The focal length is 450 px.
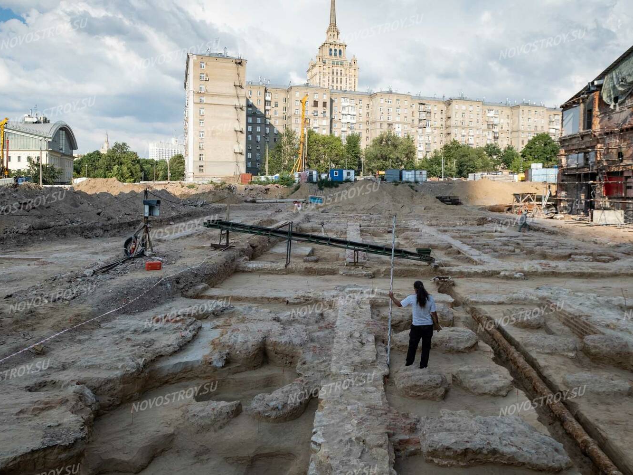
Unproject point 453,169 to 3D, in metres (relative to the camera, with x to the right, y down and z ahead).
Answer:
(21.50, -10.66, 69.14)

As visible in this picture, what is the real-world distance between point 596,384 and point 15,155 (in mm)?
87646

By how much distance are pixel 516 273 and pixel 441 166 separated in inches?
2494

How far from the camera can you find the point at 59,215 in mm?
20040

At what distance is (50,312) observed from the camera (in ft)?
24.5

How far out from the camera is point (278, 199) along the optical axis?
46.6 metres

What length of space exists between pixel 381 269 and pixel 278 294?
3791 mm

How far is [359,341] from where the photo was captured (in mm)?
6560

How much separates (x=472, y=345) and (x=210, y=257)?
25.4 feet

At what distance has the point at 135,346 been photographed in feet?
20.6

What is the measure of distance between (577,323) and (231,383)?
5873mm

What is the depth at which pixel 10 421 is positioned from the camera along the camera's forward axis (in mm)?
4313

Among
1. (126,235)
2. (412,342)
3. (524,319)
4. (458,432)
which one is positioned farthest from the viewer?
(126,235)

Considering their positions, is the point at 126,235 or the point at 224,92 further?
the point at 224,92

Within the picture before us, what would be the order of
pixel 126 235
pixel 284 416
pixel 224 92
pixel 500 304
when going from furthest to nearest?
pixel 224 92
pixel 126 235
pixel 500 304
pixel 284 416

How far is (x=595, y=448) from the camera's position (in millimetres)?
4178

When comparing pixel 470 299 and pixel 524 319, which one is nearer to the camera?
pixel 524 319

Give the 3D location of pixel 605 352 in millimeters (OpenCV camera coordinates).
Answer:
(4112, 1639, 6195)

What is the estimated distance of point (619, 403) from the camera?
4935 millimetres

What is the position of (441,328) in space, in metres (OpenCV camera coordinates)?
(2.04, 1.48, 7.21)

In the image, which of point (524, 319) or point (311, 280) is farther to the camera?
point (311, 280)

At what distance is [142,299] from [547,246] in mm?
14244

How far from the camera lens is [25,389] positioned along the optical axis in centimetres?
506
